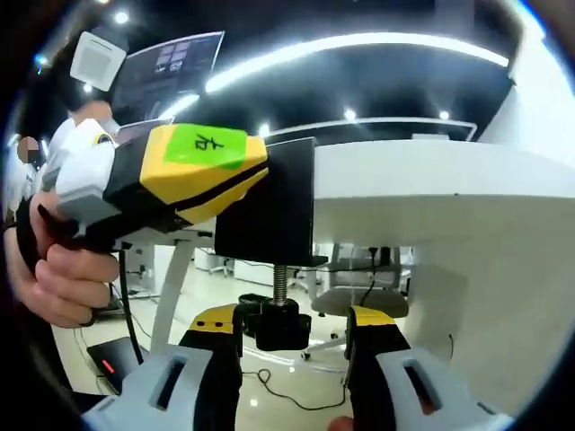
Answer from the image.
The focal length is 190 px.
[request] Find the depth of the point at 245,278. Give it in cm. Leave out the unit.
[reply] 298.5
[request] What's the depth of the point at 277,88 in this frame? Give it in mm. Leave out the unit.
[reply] 2385
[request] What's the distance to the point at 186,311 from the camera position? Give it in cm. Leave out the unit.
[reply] 144.0
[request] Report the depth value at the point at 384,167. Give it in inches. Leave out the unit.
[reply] 2.7
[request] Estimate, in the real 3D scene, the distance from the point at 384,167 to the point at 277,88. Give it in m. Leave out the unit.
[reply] 3.016
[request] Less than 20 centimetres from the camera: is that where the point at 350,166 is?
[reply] yes
